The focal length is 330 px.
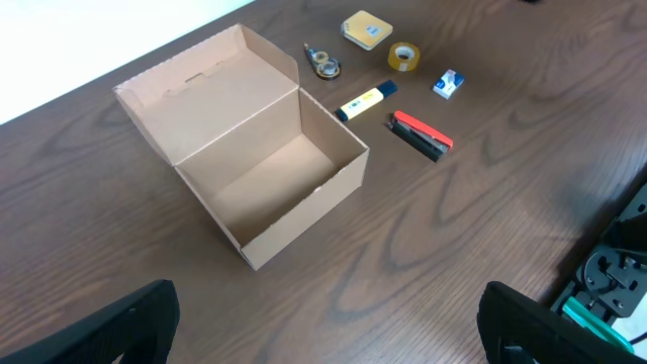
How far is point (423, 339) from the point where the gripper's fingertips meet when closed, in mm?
356

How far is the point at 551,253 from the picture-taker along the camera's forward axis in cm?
44.5

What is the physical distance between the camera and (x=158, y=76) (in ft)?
1.447

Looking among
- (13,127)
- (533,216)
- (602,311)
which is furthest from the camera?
(13,127)

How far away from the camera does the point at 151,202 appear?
1.539 ft

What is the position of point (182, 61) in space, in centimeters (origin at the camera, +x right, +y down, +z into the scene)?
(-19.9, -16.8, 45.2)

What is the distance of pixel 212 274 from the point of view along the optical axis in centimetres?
42.4

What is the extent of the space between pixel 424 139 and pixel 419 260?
18.6 cm

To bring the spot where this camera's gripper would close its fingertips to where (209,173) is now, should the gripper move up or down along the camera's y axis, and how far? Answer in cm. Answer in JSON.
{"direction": "up", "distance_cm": 4.6}

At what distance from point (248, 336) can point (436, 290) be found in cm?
24.1

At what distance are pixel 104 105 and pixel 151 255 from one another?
0.291 m

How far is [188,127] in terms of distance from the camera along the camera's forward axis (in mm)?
418

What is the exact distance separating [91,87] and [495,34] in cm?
76.2

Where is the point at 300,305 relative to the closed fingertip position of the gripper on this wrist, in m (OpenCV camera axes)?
(-0.031, 0.120, 0.313)

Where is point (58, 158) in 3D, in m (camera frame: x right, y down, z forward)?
(-0.413, -0.037, 0.500)

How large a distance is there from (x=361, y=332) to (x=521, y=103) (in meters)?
0.465

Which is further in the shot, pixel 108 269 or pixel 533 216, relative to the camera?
pixel 533 216

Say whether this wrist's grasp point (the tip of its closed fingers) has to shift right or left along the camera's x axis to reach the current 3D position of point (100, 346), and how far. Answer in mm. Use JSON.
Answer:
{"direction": "left", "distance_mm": 44}

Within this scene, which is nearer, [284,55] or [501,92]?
[284,55]

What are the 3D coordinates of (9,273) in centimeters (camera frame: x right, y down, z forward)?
(-40.9, 11.8, 42.1)

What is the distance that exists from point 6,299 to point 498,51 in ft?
2.821

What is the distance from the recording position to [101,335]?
0.065 metres

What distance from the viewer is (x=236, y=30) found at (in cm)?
47.3

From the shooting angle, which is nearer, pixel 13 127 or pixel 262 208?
pixel 262 208

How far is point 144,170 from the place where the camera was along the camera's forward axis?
49.3 centimetres

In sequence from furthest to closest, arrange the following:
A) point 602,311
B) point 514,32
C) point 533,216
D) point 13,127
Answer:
point 514,32, point 13,127, point 533,216, point 602,311

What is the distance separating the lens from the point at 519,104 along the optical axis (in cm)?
56.3
